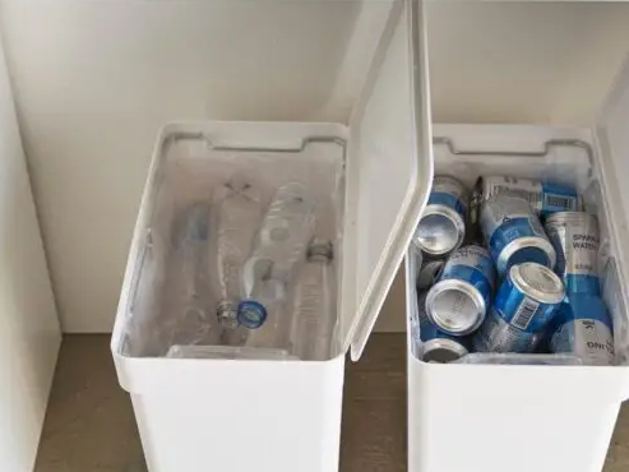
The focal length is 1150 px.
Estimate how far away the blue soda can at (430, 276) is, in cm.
137.5
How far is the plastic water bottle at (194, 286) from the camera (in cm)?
146.1
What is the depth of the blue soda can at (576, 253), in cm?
138.6
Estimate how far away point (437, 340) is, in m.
1.264
